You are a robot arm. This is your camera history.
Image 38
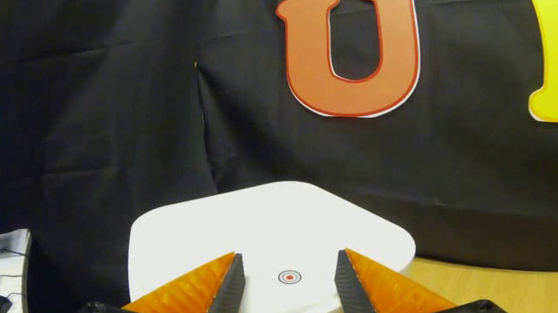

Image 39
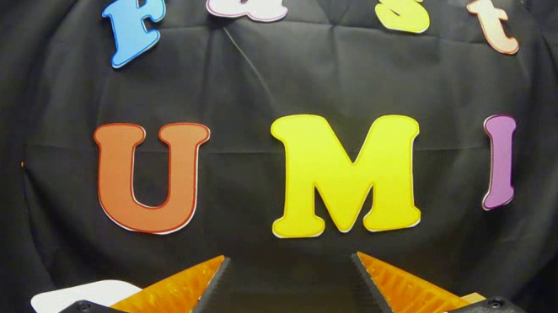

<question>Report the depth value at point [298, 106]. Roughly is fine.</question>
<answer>58 centimeters</answer>
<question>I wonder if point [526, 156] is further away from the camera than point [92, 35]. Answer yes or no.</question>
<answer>No</answer>
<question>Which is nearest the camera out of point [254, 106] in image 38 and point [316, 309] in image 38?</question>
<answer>Point [316, 309] in image 38</answer>
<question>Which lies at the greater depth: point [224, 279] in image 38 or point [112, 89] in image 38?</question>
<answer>Point [112, 89] in image 38</answer>
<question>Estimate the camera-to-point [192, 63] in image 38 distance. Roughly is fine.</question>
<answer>66 centimeters</answer>
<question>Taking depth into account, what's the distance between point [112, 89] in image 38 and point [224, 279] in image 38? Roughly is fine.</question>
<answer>66 centimeters</answer>
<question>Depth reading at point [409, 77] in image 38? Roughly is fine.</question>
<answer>37 centimeters</answer>
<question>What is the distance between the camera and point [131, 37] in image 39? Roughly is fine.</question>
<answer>63 centimeters</answer>
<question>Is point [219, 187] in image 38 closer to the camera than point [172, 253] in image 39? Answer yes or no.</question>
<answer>No</answer>
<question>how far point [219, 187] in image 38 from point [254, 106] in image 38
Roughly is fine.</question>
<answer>30 centimeters</answer>
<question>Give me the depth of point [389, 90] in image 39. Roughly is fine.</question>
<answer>59 centimeters</answer>
